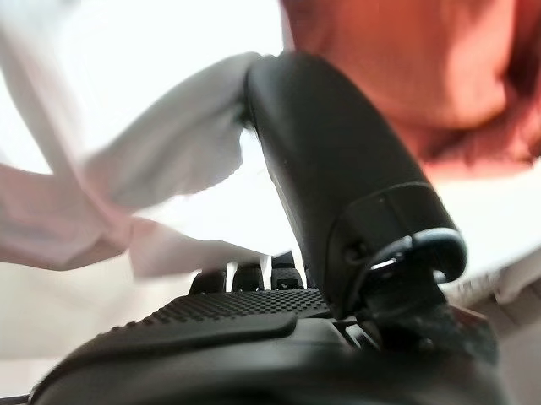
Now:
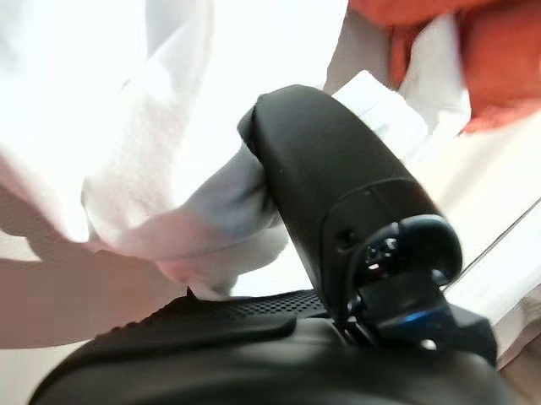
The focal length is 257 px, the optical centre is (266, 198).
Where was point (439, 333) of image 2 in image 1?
on the gripper
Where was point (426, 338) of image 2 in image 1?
on the gripper
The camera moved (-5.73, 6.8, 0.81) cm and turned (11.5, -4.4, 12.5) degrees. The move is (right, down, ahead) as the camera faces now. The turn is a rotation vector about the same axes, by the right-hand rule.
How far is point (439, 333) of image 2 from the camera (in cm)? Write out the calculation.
In image 1: it moves with the camera, so can't triangulate
Depth ~ 5.2 cm
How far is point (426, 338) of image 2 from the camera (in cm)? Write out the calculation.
In image 1: it moves with the camera, so can't triangulate
Depth ~ 5.2 cm
